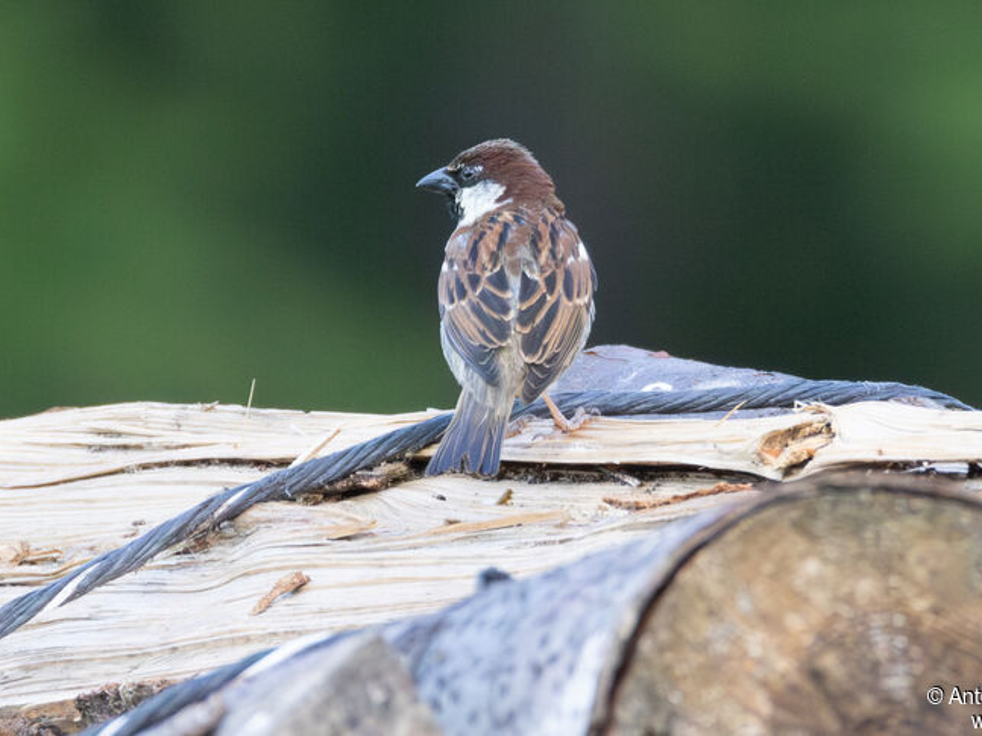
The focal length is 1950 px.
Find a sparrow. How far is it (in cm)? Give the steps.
Location: (506, 296)
Opposite edges: (494, 472), (512, 141)
Size in pixels = √((512 - 494)² + (472 - 141)²) = 331 px
Real size ≈ 12.8 cm
Depth = focal length · real size / size in pixels = 1950 · 12.8 / 331 = 75.4 cm
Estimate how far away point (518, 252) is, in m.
0.763
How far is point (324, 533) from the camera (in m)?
0.571
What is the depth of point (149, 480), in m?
0.631
